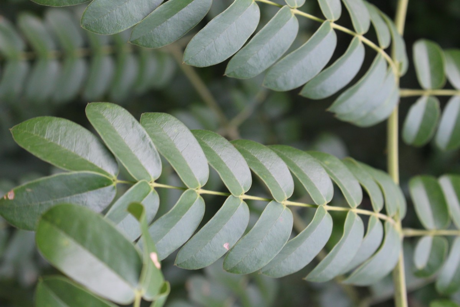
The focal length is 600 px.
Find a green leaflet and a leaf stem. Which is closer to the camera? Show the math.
Green leaflet: pixel (64, 145), depth ≈ 13.6 cm
Leaf stem: pixel (283, 202), depth ≈ 15.6 cm
Comparison: 13.6 < 15.6
Closer: green leaflet
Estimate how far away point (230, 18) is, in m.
0.151
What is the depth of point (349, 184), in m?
0.172
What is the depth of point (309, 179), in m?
0.163
